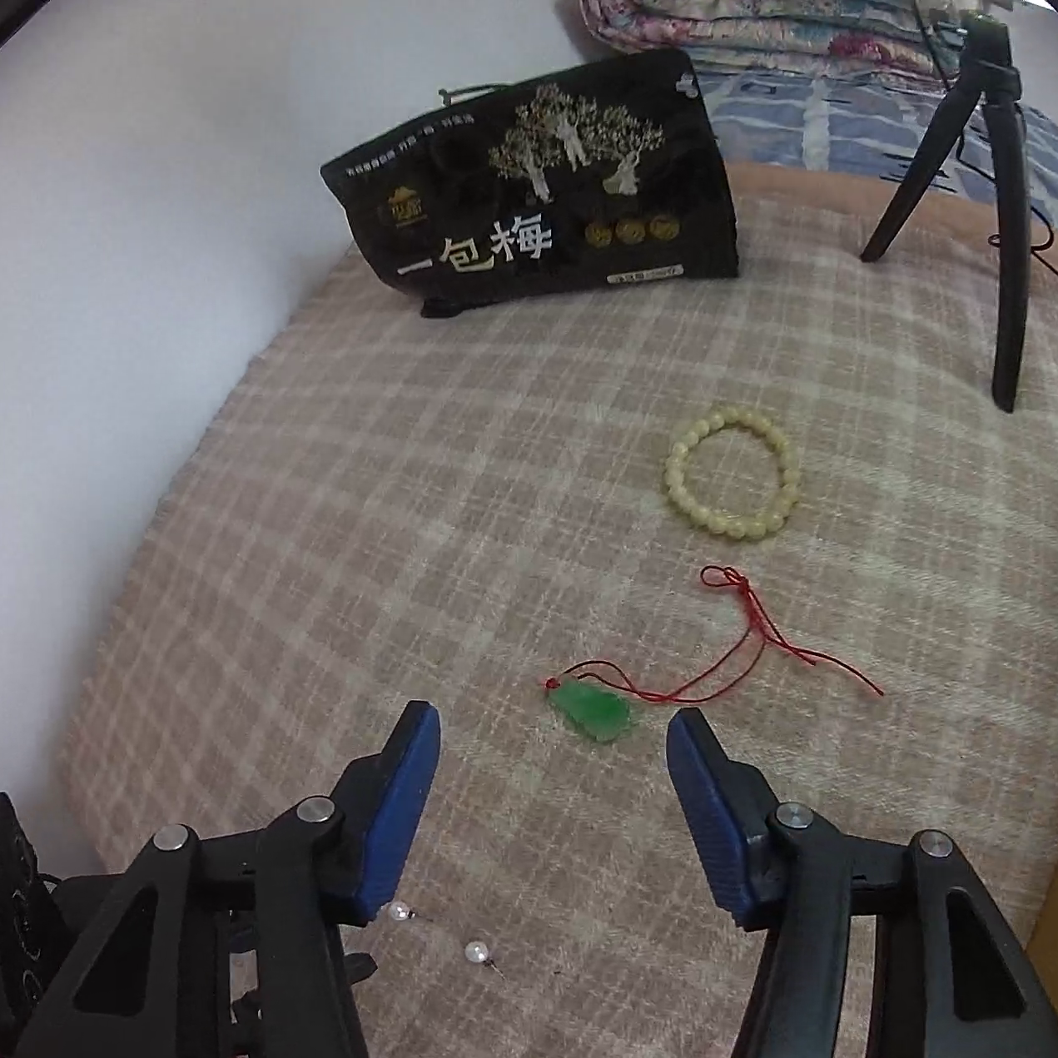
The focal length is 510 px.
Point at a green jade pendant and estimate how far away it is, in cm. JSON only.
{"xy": [596, 710], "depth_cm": 17.7}
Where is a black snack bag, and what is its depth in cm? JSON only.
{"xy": [542, 225], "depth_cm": 24.9}
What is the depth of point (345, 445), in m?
0.30
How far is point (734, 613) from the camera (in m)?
0.17
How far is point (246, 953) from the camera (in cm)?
17.9
